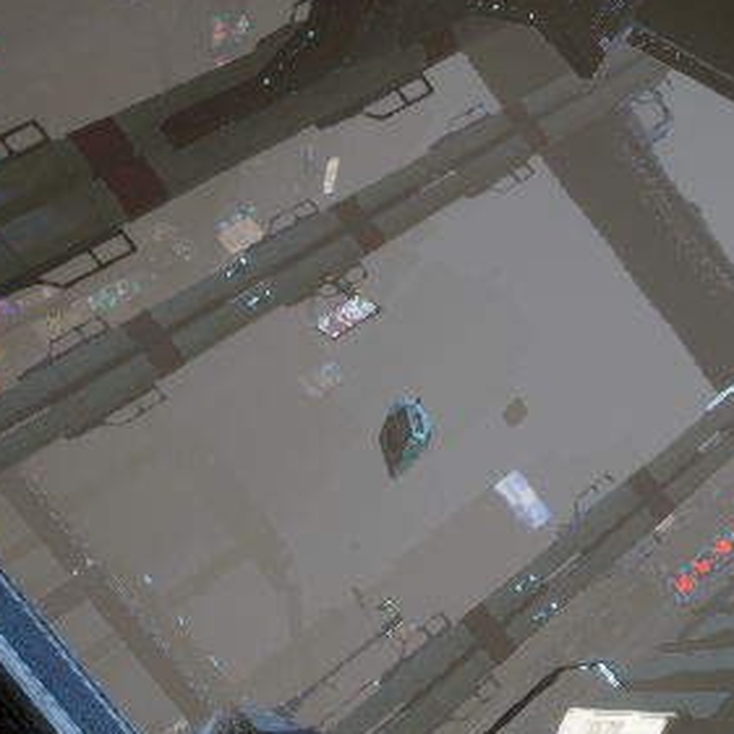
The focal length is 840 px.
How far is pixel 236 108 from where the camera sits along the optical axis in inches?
876

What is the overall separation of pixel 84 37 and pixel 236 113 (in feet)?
247

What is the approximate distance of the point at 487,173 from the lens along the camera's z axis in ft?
119

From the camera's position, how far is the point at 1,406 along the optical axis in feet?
98.0

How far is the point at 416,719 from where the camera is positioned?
27784 mm

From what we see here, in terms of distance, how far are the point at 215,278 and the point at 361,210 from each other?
6.29 meters

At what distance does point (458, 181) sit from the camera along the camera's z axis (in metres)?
36.0

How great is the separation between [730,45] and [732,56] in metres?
0.33

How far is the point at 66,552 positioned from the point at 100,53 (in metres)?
48.1

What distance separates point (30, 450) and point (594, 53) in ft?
69.8

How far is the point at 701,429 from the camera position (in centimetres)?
3372

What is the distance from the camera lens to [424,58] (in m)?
24.3

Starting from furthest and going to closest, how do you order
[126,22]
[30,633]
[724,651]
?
[126,22] > [724,651] > [30,633]

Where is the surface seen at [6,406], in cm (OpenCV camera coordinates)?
(-1143, 167, 2991)

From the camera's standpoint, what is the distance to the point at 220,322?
3211 cm

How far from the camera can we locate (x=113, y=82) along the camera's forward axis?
8655 cm

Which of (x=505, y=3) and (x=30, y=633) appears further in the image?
(x=505, y=3)

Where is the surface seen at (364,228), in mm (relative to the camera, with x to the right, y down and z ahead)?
(214, -4972, 34399)

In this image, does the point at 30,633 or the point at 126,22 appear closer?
the point at 30,633

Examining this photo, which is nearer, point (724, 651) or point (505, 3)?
point (505, 3)

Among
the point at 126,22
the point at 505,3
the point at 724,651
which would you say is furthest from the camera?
the point at 126,22

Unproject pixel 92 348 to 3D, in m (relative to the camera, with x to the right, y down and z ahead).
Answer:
(-8.98, -0.22, 31.02)

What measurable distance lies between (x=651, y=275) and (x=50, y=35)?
5697cm
